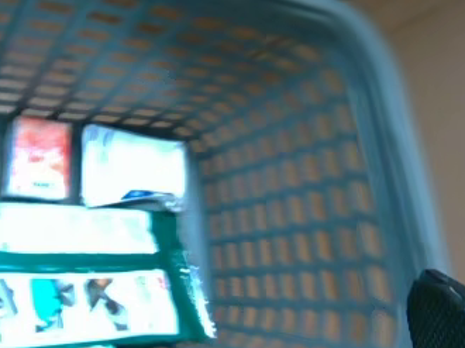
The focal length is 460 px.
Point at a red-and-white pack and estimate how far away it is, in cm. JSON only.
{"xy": [38, 157], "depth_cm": 42.8}
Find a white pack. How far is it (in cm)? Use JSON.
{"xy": [134, 168], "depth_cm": 48.2}
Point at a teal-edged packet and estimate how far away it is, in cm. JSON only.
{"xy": [20, 262], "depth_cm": 37.9}
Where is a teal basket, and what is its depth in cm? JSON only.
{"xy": [344, 176], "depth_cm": 39.0}
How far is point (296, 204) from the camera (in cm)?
42.8
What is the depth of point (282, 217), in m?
0.439
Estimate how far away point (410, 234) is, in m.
0.342
